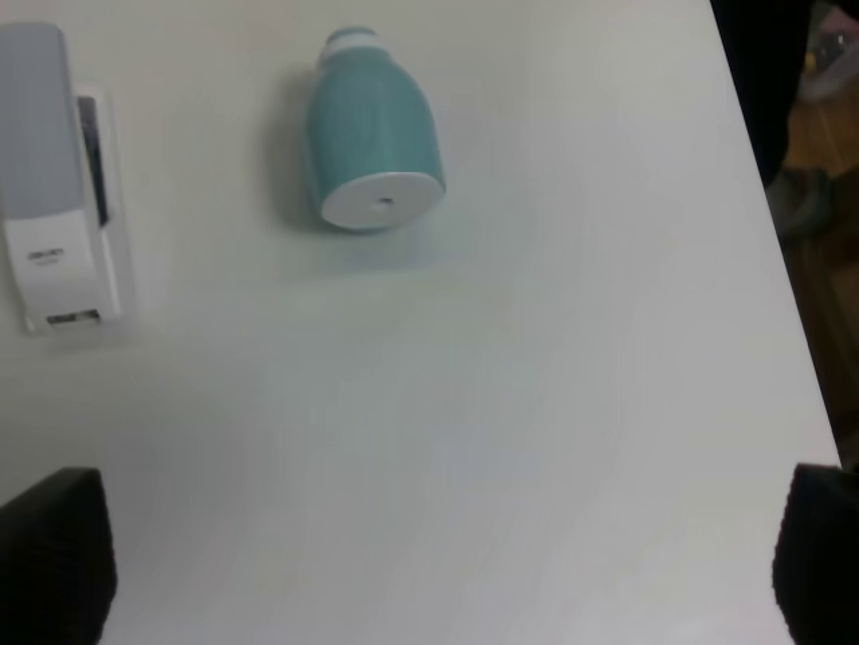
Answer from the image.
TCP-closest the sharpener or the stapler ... The sharpener.
